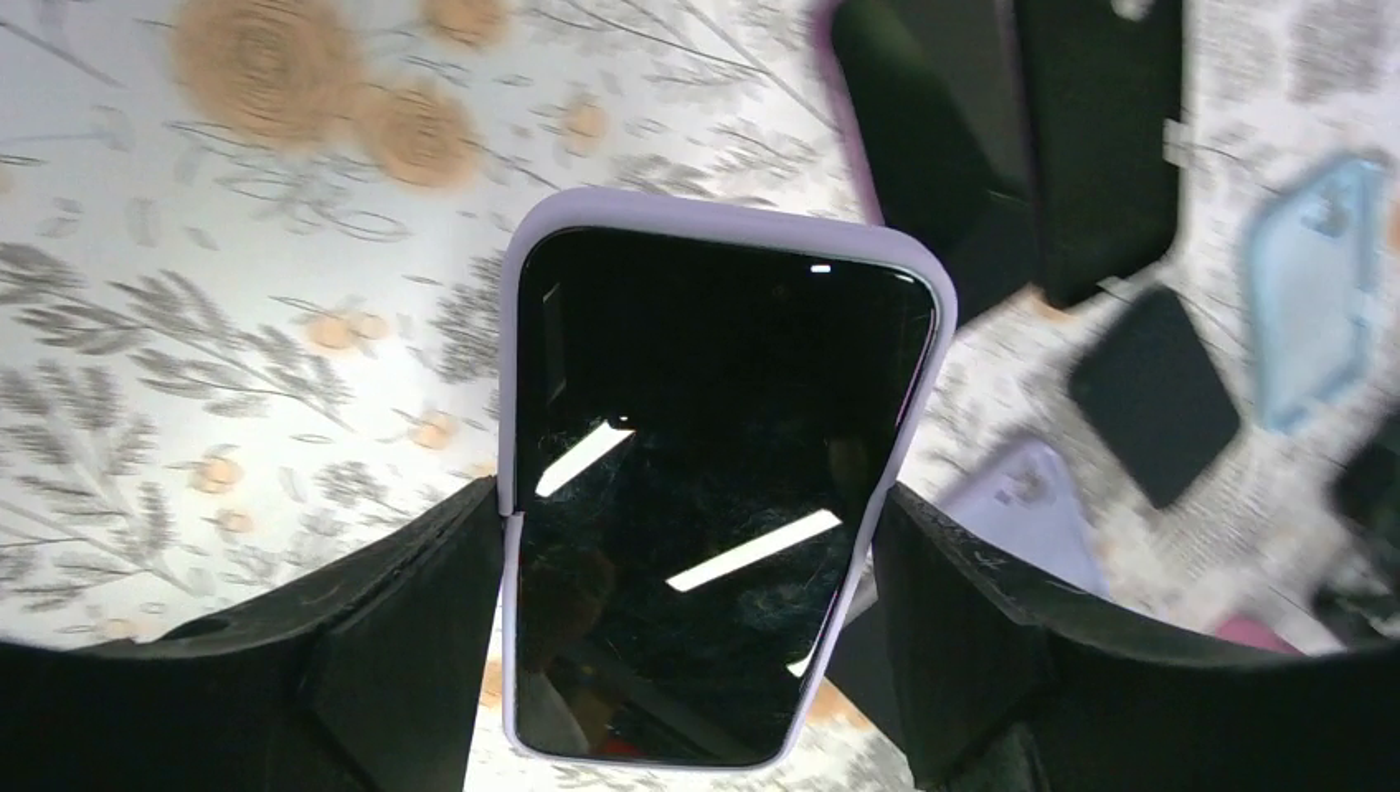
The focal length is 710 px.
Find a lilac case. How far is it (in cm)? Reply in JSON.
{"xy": [590, 207], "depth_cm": 10.7}
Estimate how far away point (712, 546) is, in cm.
14.0
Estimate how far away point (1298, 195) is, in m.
0.357
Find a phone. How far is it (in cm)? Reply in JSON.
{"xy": [727, 334], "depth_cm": 11.6}
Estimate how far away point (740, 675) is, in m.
0.156
